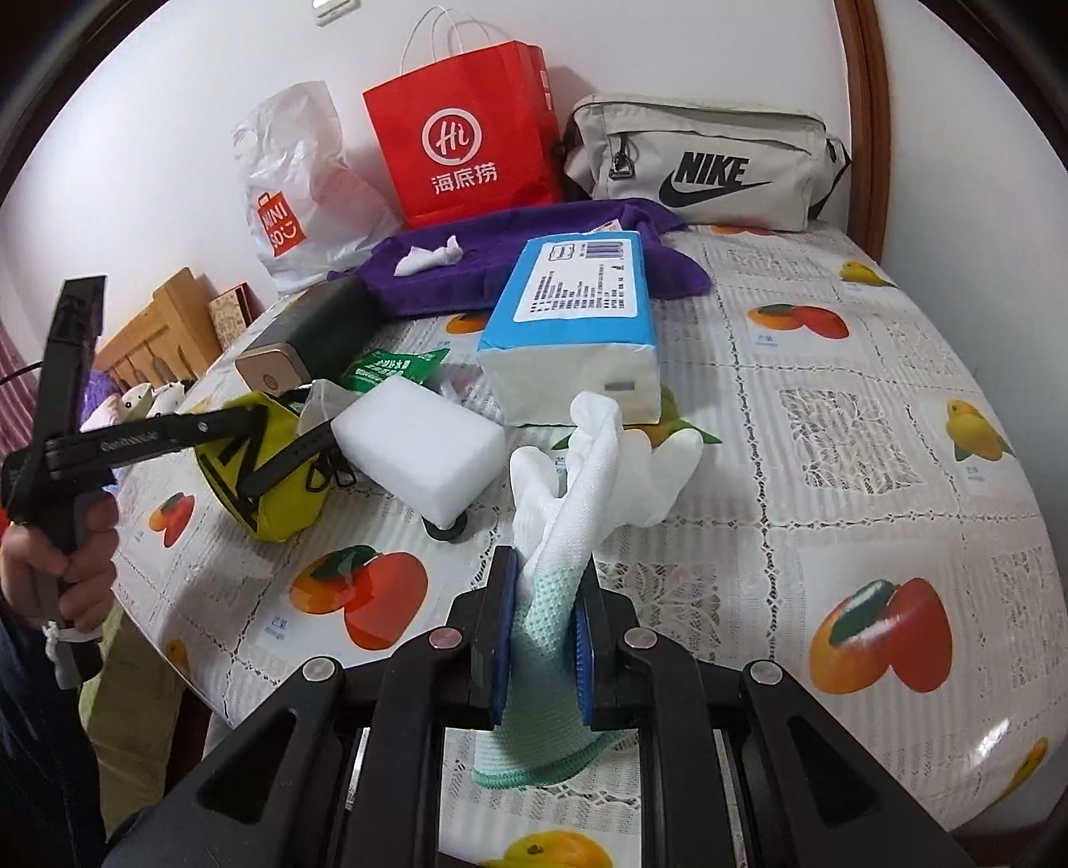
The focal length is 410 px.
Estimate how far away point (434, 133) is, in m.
0.410
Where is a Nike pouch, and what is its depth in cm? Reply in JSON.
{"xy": [765, 167], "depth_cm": 35.1}
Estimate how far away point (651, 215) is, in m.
0.408
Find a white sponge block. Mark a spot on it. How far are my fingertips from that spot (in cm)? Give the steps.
Where the fingertips would meet: pixel (546, 567), depth ~ 12.9 cm
White sponge block: pixel (424, 447), depth ~ 18.4 cm
Ahead = object depth - fingertip depth = 18.4 - 12.9 = 5.5 cm
Right of the fingertips ~ -5.5 cm
Down from the fingertips ~ -3.9 cm
Distance = sqrt(ahead**2 + right**2 + down**2) = sqrt(5.5**2 + (-5.5)**2 + (-3.9)**2) = 8.7 cm
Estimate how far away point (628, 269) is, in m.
0.228
